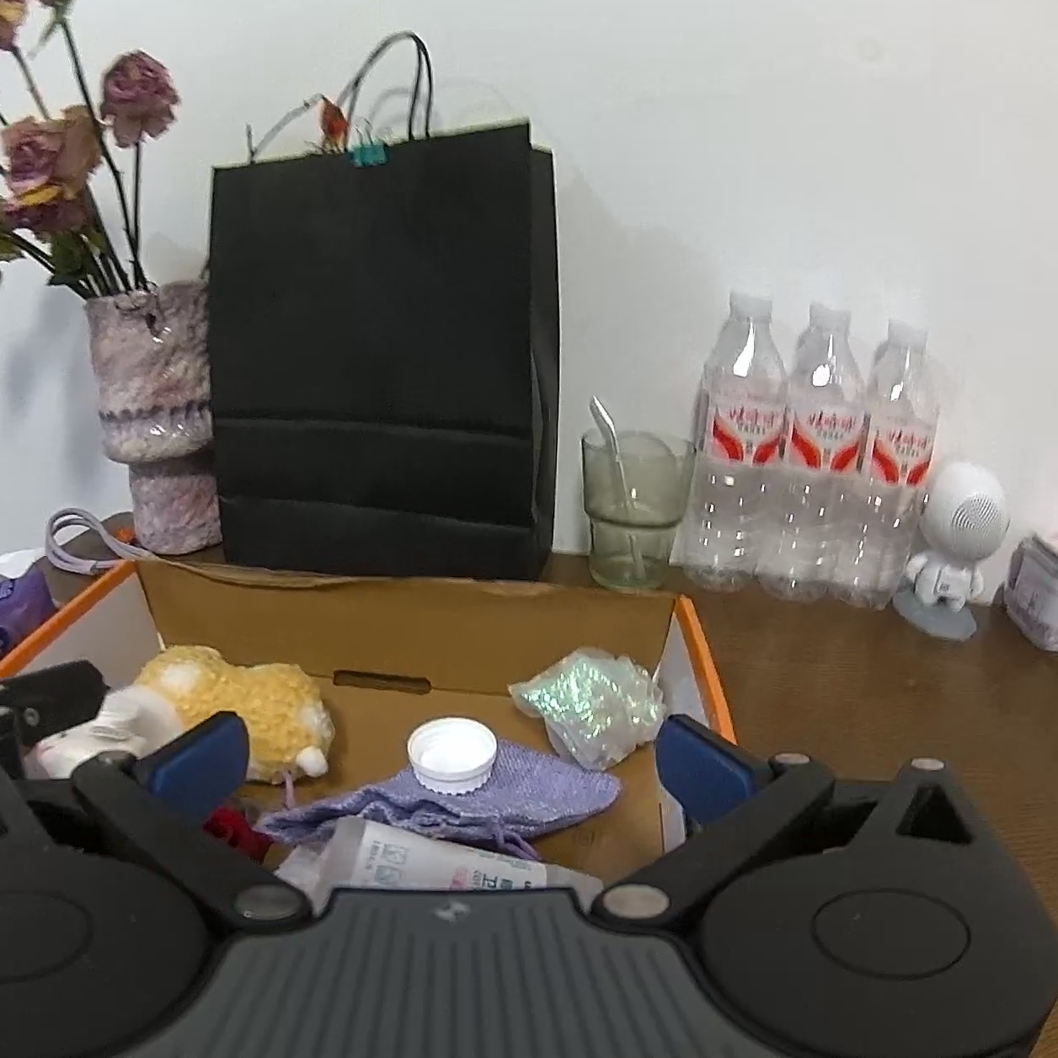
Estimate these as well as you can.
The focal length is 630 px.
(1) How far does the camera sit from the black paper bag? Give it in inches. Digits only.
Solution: 15.2
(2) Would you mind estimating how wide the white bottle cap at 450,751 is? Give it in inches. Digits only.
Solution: 1.6
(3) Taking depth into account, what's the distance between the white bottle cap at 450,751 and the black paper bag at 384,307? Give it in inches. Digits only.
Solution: 11.1
